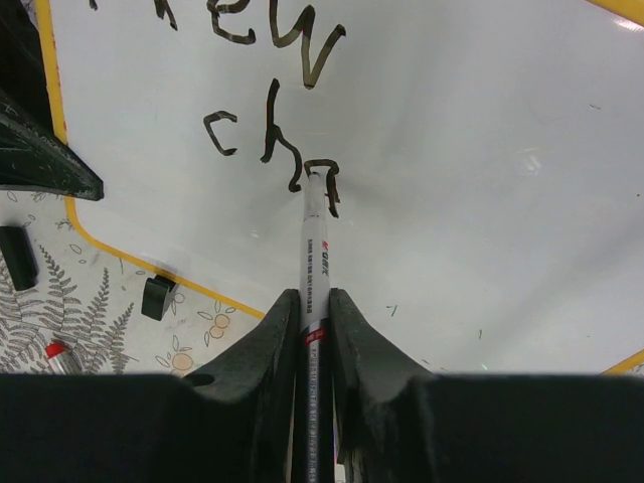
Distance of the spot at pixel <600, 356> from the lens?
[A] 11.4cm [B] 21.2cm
B
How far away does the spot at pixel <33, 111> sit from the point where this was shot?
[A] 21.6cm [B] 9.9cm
A
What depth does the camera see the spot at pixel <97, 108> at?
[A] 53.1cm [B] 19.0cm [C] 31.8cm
B
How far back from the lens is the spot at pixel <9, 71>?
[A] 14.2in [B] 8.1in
B
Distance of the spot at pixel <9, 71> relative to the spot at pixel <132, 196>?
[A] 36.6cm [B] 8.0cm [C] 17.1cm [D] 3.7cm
B
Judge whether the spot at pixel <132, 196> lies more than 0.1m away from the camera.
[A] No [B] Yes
B
